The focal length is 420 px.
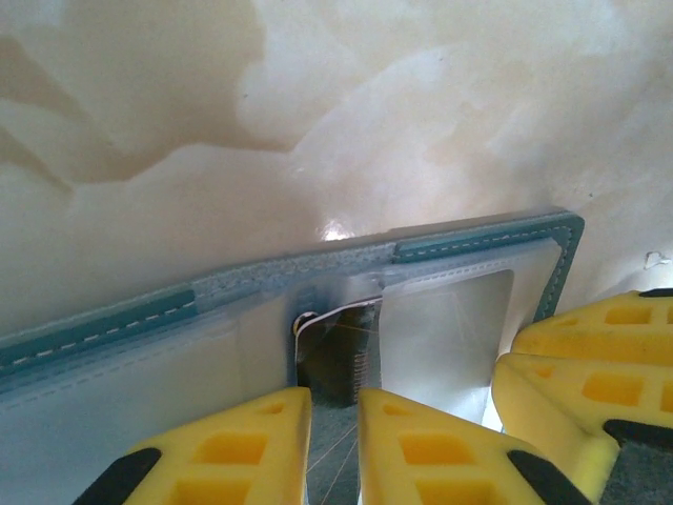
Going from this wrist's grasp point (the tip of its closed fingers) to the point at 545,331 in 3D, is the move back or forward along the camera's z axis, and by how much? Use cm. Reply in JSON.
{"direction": "forward", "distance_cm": 1.9}

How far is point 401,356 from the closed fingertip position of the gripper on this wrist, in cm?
1.9

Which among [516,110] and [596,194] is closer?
[516,110]

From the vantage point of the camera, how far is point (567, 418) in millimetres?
79

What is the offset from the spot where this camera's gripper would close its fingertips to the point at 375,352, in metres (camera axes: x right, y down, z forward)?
(0.009, -0.013, -0.002)

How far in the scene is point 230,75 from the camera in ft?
0.204

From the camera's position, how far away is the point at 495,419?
13.1 cm

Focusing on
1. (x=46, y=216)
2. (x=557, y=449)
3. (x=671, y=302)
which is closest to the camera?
(x=46, y=216)

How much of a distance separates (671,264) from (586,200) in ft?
0.217

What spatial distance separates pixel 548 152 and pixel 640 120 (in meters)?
0.030

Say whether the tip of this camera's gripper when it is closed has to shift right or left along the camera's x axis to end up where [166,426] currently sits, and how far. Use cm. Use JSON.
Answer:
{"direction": "left", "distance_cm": 2.9}

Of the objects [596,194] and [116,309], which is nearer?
[116,309]

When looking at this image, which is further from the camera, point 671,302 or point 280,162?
point 671,302

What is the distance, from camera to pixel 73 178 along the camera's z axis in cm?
6.1

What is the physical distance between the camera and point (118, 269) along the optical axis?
2.75 inches

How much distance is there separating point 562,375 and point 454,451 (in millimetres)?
39

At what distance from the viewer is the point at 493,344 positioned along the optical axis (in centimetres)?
11.3

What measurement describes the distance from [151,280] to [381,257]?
1.78 inches

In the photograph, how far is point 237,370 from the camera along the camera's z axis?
0.251 ft

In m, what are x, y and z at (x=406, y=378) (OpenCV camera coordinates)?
(0.019, 0.030, 0.101)

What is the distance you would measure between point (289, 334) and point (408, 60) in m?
0.055

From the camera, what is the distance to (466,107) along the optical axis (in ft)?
0.266

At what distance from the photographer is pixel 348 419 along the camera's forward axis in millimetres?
97

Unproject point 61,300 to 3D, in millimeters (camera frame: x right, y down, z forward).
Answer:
(-45, 7, 68)

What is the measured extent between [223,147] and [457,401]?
3.68 inches

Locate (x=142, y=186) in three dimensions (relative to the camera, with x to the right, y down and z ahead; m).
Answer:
(-0.030, -0.011, 0.065)

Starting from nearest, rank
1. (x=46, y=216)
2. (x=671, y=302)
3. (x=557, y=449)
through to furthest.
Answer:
1. (x=46, y=216)
2. (x=557, y=449)
3. (x=671, y=302)
